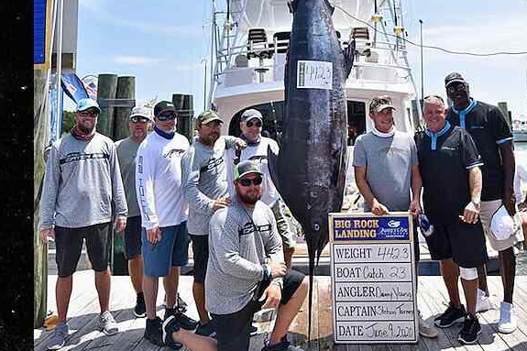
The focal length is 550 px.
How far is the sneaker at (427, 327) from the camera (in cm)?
298.0
